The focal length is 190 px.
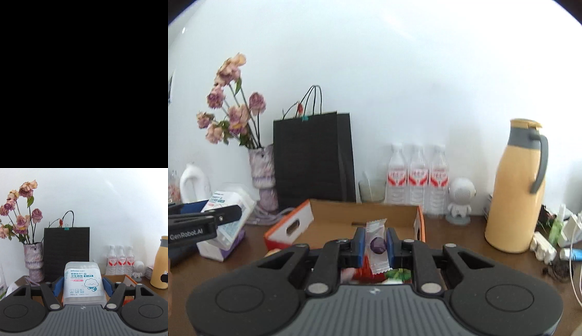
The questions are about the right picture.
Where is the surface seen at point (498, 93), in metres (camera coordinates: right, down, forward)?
(0.383, -0.291, 0.461)

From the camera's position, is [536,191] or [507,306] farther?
[536,191]

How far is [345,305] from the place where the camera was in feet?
0.157

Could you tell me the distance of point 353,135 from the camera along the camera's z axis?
60.1cm

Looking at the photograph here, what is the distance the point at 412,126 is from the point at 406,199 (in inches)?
8.72

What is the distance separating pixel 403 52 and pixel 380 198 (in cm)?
46.9

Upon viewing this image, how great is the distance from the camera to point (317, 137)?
0.519 meters

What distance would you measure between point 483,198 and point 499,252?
0.233 m

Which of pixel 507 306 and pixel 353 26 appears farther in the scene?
pixel 353 26

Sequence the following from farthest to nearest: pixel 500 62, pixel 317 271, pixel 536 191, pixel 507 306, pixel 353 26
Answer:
pixel 353 26 > pixel 500 62 > pixel 536 191 > pixel 317 271 > pixel 507 306

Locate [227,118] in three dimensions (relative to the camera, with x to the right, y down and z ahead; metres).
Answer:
(-0.564, -0.260, 0.538)

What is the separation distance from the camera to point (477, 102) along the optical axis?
0.488m

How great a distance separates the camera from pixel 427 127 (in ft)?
1.794

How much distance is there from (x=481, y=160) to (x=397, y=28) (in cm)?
51.0

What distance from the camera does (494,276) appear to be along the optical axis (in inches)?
2.18

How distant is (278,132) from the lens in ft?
1.789

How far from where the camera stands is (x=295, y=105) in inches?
22.60

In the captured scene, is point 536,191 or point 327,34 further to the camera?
point 327,34

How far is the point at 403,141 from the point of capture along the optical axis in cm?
57.4

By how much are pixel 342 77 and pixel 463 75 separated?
1.268ft

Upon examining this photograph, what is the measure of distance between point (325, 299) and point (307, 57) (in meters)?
0.744

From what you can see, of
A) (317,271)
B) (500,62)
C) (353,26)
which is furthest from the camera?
(353,26)

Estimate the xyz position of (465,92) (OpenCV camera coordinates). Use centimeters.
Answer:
(27.2, -28.4, 48.7)
